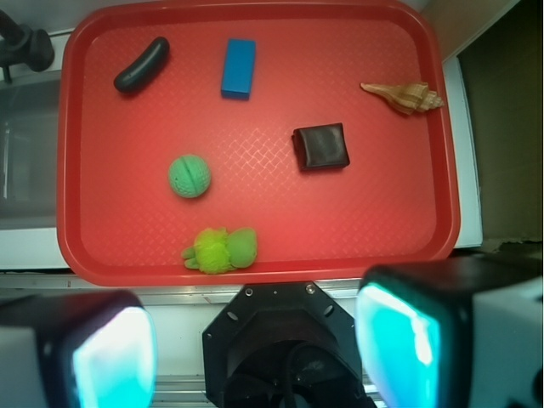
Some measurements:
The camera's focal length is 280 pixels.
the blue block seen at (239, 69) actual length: 63 millimeters
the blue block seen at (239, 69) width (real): 29 millimeters
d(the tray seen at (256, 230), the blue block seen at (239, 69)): 165 millimeters
